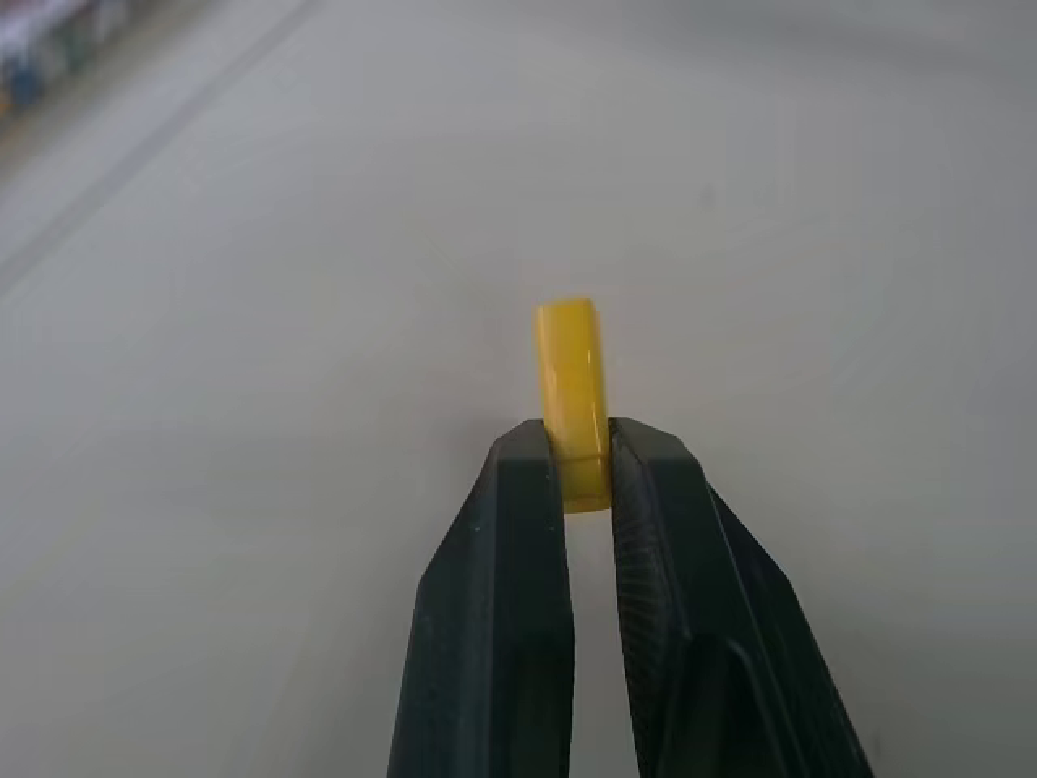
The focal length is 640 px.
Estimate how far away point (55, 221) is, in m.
0.165
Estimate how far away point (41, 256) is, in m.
0.159
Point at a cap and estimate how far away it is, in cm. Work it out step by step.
Pixel: (571, 384)
Opposite edges: (563, 300), (586, 511)
Apparent span = sqrt((586 - 563)**2 + (511 - 300)**2) = 212 px
Physical span ~ 3.1 cm
Distance from the camera = focal length * physical span / apparent span = 640 * 3.1 / 212 = 9.4 cm
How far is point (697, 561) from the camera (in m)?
0.065
